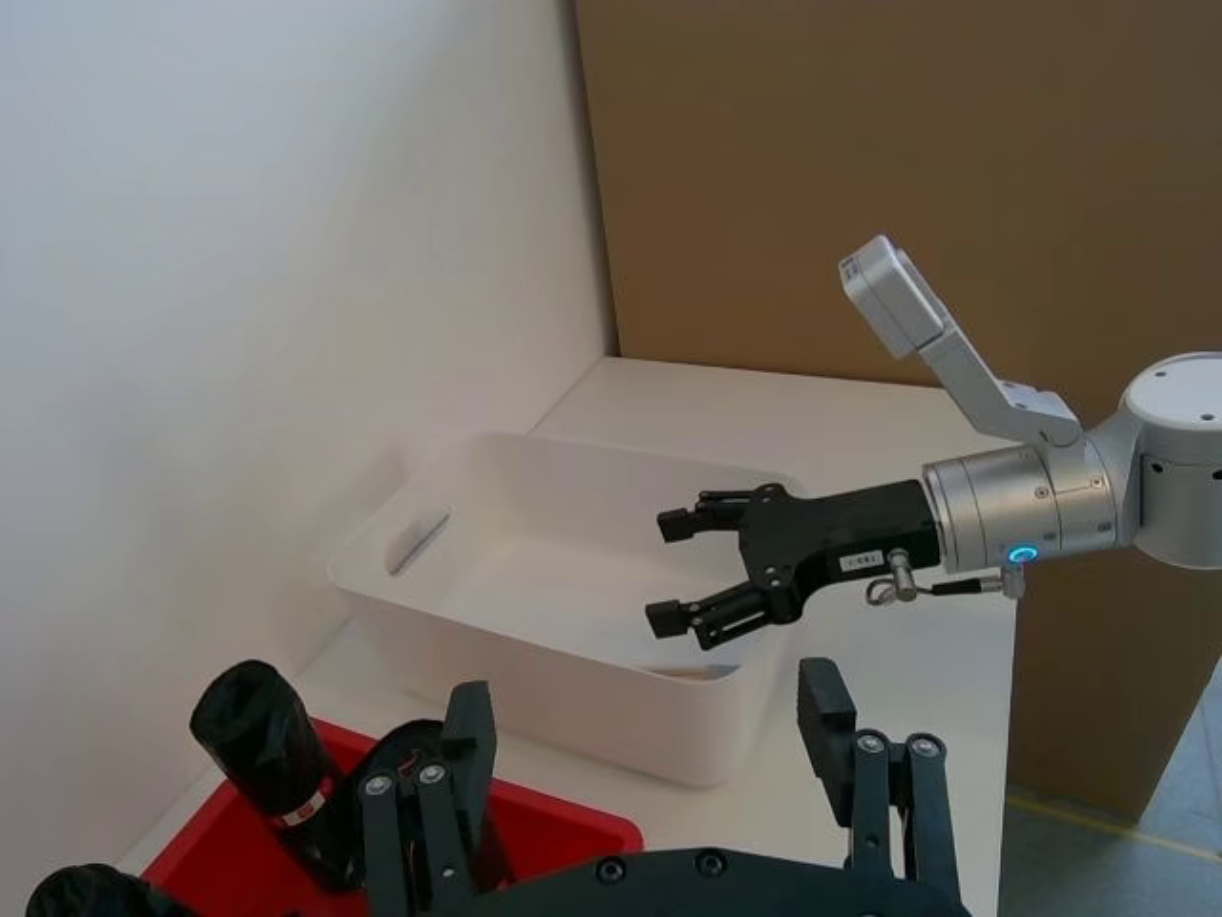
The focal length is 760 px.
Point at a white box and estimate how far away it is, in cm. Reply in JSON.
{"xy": [520, 593], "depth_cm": 62.5}
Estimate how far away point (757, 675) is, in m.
0.424
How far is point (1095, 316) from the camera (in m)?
0.695
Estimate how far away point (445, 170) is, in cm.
66.0
